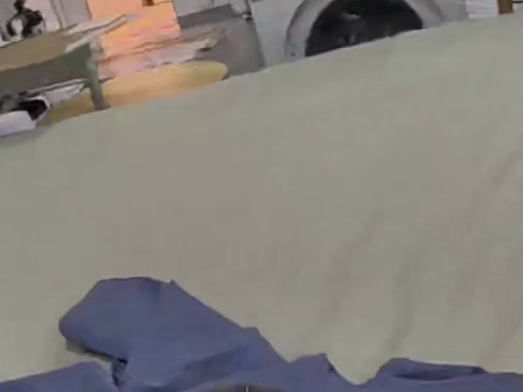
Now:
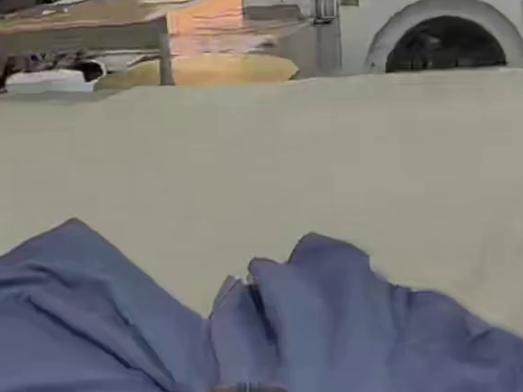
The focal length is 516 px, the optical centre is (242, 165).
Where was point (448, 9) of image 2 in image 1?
out of view
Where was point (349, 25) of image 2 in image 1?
[263, 19]
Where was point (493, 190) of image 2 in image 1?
[391, 153]
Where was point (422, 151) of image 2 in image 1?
[327, 129]
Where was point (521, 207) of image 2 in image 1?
[417, 164]
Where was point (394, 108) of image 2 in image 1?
[305, 92]
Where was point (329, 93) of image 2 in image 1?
[246, 90]
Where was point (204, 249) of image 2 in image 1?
[124, 258]
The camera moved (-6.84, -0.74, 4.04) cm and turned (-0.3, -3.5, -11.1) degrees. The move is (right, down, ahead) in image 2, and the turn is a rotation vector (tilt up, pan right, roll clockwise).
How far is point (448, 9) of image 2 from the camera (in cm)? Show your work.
Same point in image 1: out of view, so can't triangulate
Estimated depth ~ 124.1 cm
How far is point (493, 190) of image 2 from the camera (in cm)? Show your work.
Same point in image 1: (391, 153)
Lens distortion: too large to triangulate
Estimated depth ~ 50.9 cm
